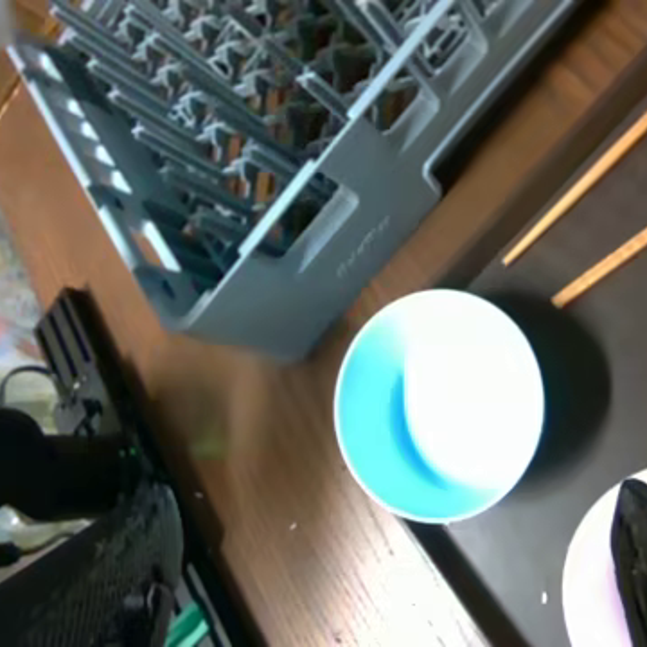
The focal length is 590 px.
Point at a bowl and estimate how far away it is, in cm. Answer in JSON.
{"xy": [439, 398], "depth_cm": 34.7}
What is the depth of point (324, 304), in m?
0.390
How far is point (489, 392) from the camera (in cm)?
33.0
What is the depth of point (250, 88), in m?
0.474
